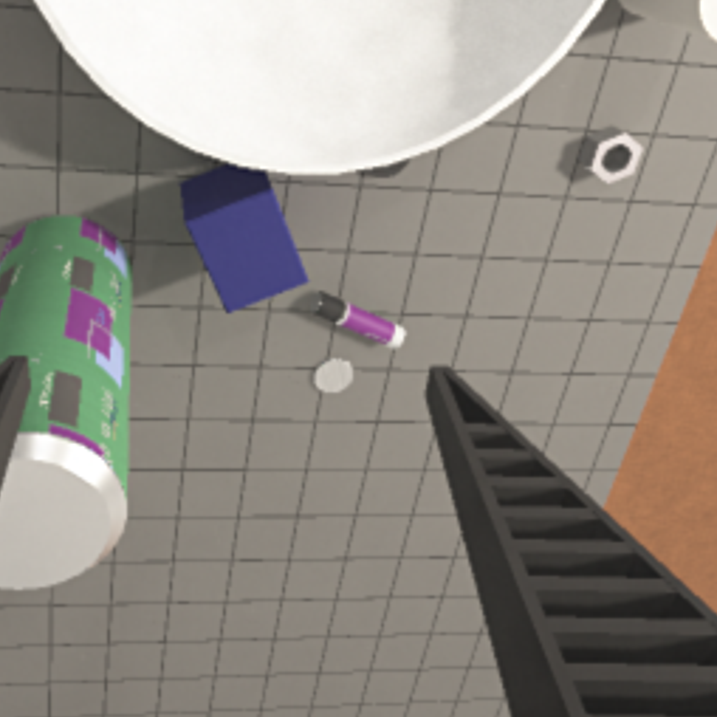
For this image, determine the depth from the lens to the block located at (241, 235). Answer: 0.266 m
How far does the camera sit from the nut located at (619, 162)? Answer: 0.329 m
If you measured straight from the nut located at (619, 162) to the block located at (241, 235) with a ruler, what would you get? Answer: 0.166 m
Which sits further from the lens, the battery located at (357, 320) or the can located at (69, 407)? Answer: the battery
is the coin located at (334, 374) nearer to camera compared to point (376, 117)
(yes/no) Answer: no
